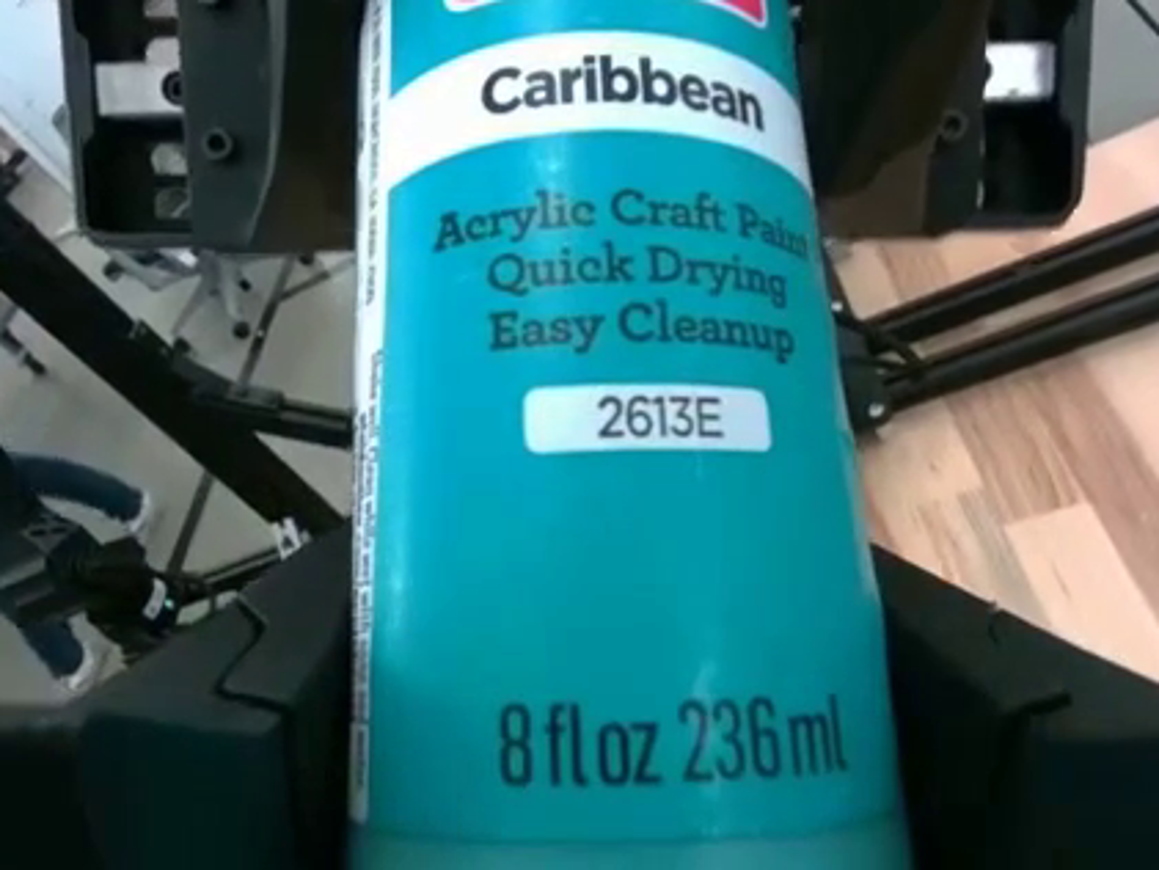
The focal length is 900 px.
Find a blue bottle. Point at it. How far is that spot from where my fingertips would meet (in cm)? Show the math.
Where the fingertips would meet: pixel (587, 531), depth ≈ 10.9 cm
Blue bottle: pixel (626, 714), depth ≈ 5.8 cm
Ahead = object depth - fingertip depth = 5.8 - 10.9 = -5.1 cm
Right of the fingertips ≈ -0.2 cm
Down from the fingertips ≈ 0.3 cm
Straight-line distance = √(ahead² + right² + down²) = √((-5.1)² + (-0.2)² + 0.3²) = 5.1 cm
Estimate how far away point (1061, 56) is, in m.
0.160
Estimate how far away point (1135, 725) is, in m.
0.057
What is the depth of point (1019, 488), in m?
0.507
